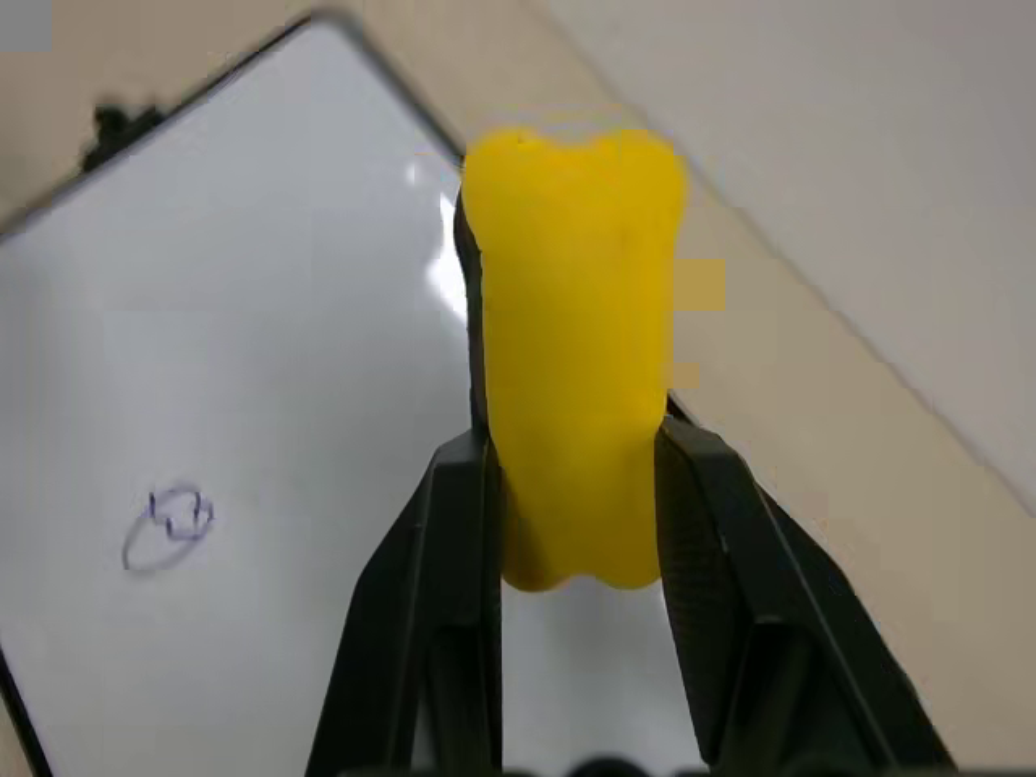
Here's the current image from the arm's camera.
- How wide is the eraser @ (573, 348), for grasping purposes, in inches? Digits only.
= 1.1
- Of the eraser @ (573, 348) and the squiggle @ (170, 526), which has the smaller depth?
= eraser
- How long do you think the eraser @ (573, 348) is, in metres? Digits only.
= 0.064
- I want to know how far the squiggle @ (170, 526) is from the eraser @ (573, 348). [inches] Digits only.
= 5.9
